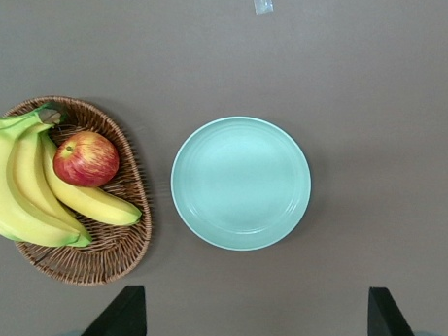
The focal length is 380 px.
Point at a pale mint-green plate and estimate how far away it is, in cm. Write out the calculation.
Location: (241, 178)
Endpoints: (171, 183), (310, 183)
Size in pixels = 310 − 171 = 139 px
Actual size ≈ 19.7 cm
Depth = focal length × actual size / size in pixels = 380 × 19.7 / 139 = 53.9 cm
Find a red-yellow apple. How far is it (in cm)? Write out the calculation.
Location: (87, 157)
Endpoints: (66, 181), (107, 139)
Size in pixels = √((107 − 66)² + (181 − 139)²) = 59 px
Actual size ≈ 7.2 cm
Depth = focal length × actual size / size in pixels = 380 × 7.2 / 59 = 46.4 cm
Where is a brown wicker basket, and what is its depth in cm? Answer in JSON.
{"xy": [118, 248], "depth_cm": 56.7}
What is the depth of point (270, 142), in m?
0.54
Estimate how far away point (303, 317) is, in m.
0.60
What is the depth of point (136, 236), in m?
0.56
